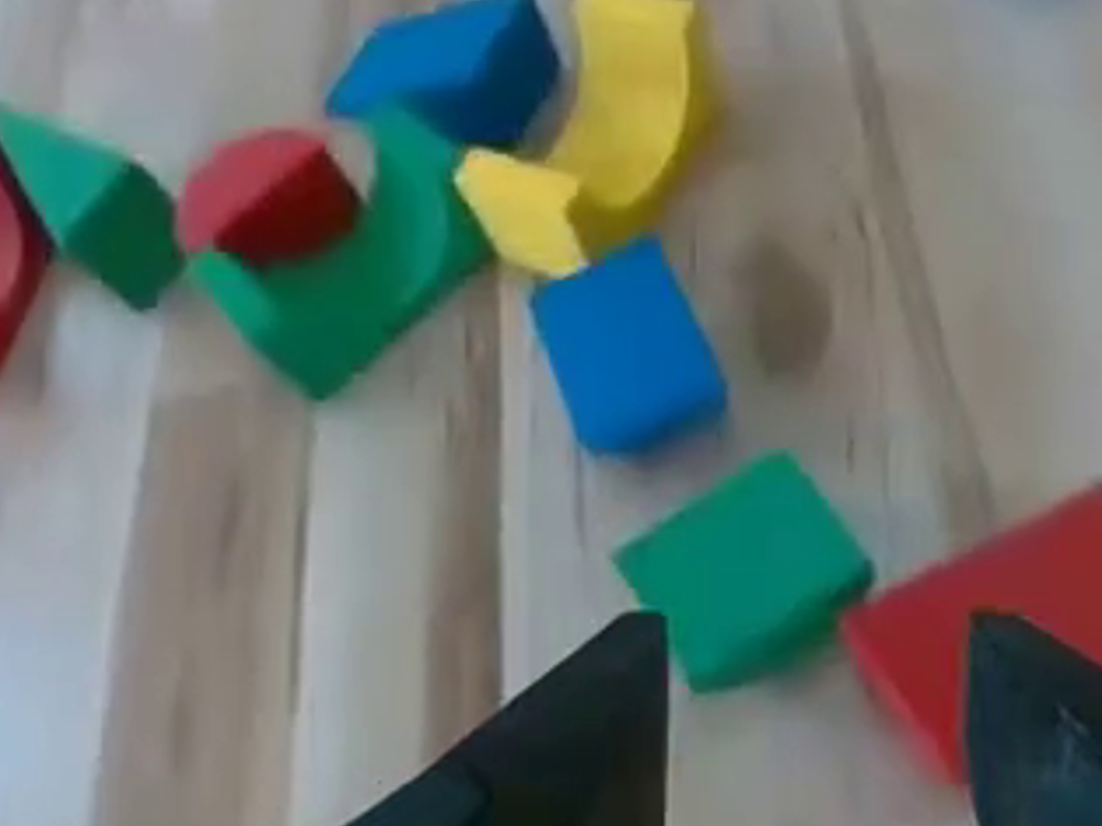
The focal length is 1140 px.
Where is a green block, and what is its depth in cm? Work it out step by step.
Location: (753, 568)
Edge pixels: (701, 501), (799, 654)
Span in the image = √((799 − 701)² + (654 − 501)²) = 182 px
True span ≈ 3.2 cm
Depth = focal length × true span / span in the image = 1140 × 3.2 / 182 = 20.0 cm
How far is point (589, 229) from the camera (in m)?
0.24
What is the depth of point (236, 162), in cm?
25.1
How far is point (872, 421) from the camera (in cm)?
22.6
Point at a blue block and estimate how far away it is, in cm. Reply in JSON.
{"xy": [463, 61], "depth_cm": 26.2}
